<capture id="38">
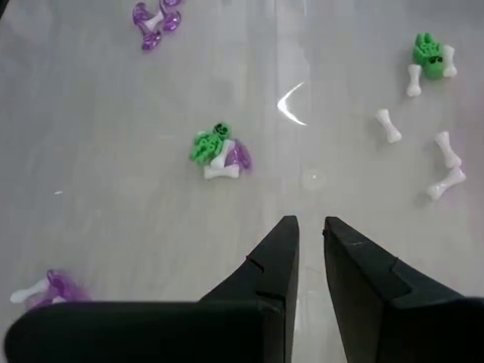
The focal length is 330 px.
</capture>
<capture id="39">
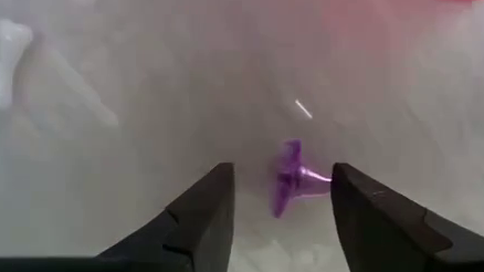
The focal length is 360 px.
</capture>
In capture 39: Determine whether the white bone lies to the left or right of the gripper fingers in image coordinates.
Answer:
Left.
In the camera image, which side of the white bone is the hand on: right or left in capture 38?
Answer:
Left.
